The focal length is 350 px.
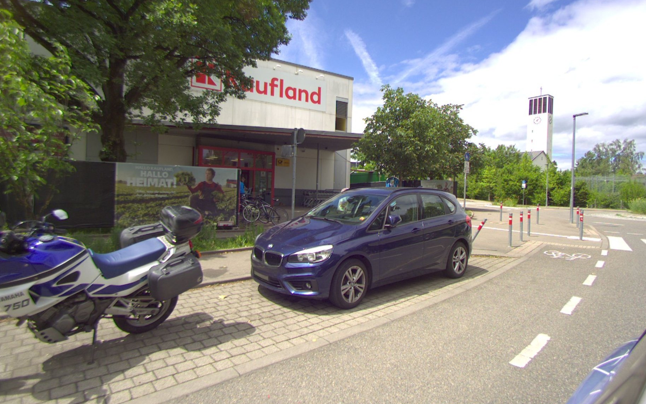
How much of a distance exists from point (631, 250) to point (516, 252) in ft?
11.1

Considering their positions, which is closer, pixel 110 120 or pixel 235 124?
pixel 110 120

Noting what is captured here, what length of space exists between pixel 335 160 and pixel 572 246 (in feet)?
65.5

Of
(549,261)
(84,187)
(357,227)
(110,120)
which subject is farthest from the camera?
(110,120)

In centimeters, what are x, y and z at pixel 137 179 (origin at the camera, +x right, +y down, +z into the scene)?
(-543, -63, 1026)

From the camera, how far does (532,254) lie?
28.8 ft

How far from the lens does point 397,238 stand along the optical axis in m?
5.15

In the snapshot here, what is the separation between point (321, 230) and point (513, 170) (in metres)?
52.2

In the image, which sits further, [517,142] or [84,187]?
[517,142]

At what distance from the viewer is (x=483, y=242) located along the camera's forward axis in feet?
33.2

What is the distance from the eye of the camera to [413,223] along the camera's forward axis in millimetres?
5429

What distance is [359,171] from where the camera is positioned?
118 feet

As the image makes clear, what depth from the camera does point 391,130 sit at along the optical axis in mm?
16381

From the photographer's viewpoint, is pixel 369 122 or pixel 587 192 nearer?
pixel 369 122

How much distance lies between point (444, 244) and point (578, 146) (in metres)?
15.1

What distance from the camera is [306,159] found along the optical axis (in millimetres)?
27056

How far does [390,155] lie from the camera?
58.0ft

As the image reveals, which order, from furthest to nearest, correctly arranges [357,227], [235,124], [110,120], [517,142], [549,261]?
[517,142]
[235,124]
[110,120]
[549,261]
[357,227]

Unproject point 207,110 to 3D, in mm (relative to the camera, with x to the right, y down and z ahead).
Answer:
(-2999, -2282, 9004)

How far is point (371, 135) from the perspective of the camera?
20.2m

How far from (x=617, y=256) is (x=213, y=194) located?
36.5ft

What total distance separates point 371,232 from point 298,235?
39.9 inches

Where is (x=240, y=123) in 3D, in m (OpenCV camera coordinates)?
(-5.79, -5.30, 24.40)
